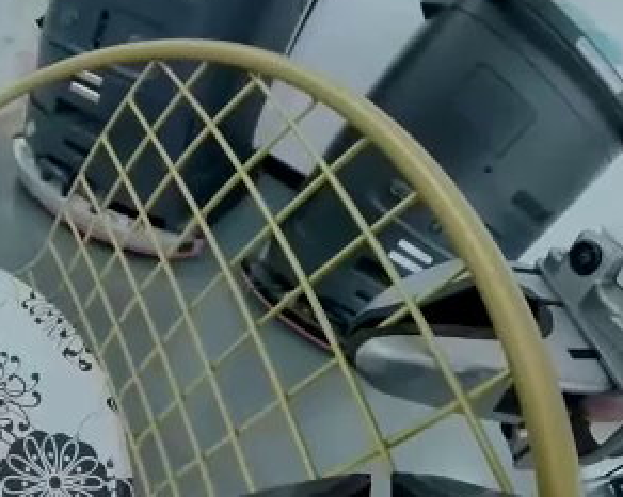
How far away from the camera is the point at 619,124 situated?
473mm

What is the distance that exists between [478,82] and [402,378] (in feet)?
2.125

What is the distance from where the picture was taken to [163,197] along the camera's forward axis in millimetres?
867

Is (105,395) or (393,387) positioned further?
(105,395)

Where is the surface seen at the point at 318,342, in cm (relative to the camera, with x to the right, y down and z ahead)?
(1.6, 27.5, 92.7)

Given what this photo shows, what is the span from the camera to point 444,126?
61.4 cm

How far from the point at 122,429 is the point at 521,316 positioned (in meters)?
0.284

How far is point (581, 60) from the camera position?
1.402 feet

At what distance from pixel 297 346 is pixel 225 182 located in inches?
21.97

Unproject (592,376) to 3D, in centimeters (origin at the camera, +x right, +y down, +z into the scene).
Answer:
(10.7, 4.6, 8.7)

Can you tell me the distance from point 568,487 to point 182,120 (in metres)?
0.854

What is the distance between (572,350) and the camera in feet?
0.326

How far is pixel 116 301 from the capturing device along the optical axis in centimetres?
82.4

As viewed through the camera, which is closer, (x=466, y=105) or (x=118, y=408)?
(x=118, y=408)

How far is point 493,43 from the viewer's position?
512mm

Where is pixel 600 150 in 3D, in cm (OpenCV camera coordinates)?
(60.6, -25.0, 53.1)

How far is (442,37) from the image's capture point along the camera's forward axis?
0.559 m

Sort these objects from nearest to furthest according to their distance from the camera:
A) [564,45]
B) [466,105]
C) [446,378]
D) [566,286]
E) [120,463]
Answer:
[446,378] < [566,286] < [120,463] < [564,45] < [466,105]

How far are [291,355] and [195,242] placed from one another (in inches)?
17.20

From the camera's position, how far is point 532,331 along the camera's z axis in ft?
0.254

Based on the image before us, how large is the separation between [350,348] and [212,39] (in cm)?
74.4

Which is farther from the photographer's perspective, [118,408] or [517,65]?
[517,65]

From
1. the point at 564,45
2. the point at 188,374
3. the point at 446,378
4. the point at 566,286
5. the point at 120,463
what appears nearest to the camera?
the point at 446,378
